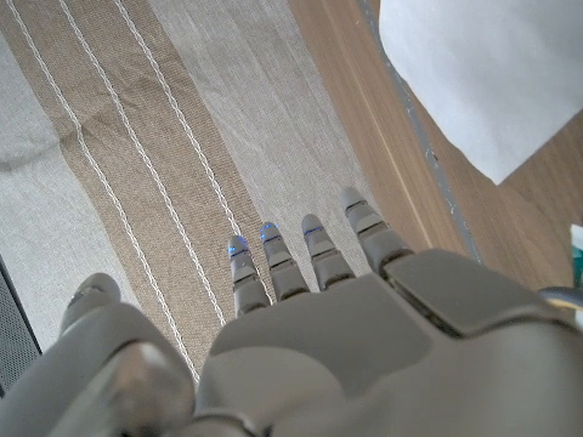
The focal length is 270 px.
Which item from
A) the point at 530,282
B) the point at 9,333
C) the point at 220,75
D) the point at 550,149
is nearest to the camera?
the point at 550,149

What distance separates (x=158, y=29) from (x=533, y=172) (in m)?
0.640

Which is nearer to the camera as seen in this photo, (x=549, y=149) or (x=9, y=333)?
(x=549, y=149)

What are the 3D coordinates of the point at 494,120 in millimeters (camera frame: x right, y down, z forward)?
(118, -53, 177)

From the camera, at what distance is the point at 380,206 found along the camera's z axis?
0.518 m

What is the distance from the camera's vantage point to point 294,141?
21.11 inches

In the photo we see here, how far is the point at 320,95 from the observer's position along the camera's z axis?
20.90 inches

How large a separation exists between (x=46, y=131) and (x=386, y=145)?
705mm

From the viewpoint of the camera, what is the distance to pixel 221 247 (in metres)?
0.549

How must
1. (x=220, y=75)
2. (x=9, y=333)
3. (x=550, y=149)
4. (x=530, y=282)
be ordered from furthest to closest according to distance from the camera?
1. (x=9, y=333)
2. (x=220, y=75)
3. (x=530, y=282)
4. (x=550, y=149)

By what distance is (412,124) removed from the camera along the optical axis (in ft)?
0.925

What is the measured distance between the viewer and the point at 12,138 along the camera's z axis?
1.822 feet

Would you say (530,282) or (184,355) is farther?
(184,355)

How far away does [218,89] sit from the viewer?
1.743 ft

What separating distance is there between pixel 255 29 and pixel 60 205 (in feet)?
1.799

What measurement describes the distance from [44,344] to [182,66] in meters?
0.672

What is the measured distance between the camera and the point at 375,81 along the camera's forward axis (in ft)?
1.044

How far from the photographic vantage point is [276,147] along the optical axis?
1.763 feet

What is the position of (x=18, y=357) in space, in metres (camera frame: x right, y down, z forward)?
(-1.231, 0.577, 1.062)

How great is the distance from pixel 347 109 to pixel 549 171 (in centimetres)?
33.0

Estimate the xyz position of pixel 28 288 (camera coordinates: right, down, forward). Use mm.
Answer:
(-627, 153, 567)

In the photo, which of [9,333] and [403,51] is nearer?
[403,51]

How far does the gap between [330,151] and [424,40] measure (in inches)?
13.33
